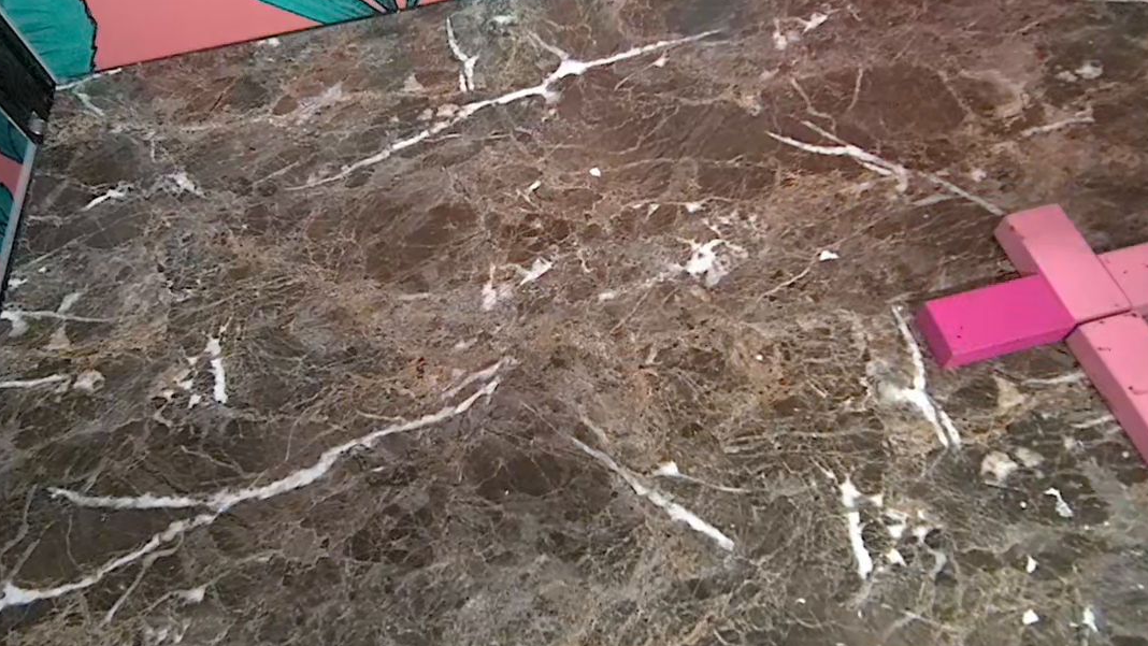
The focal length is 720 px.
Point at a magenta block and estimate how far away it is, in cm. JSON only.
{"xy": [1013, 316], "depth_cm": 33.9}
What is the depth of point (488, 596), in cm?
31.2
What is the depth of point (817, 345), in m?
0.358
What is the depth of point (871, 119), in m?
0.426
